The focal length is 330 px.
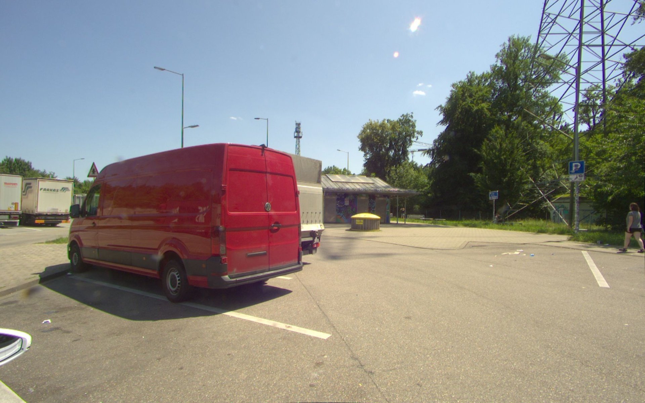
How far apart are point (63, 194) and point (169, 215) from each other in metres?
30.4

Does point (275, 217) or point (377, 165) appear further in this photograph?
point (377, 165)

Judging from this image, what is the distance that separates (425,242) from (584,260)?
6418 millimetres

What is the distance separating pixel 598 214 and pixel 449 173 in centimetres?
2300

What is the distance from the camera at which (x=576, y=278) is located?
23.9 feet

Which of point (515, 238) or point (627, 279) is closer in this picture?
point (627, 279)

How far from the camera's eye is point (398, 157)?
6171cm

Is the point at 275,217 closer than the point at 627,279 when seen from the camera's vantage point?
Yes

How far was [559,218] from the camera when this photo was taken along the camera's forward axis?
37485mm

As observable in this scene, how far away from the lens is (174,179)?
564cm

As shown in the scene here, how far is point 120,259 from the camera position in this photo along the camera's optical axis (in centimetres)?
661

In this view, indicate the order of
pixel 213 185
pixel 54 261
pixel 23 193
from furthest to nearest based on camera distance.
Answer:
pixel 23 193
pixel 54 261
pixel 213 185

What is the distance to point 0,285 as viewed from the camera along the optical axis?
6139 mm

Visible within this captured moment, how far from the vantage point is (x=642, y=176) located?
526 inches

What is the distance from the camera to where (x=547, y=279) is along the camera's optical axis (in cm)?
706

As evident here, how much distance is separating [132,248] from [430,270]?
267 inches

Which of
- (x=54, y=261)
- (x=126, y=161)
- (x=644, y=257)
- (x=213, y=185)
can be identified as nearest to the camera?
(x=213, y=185)

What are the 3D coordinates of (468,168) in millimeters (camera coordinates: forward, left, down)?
(52285, -23047, -5998)

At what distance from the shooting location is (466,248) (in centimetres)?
1306

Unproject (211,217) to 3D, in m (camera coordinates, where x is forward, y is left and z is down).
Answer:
(4.93, 1.66, 0.14)

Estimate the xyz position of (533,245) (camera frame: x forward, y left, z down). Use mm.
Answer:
(14064, -8997, 1566)

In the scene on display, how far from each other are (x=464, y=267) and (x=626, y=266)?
440cm

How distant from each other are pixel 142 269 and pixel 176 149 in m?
2.25
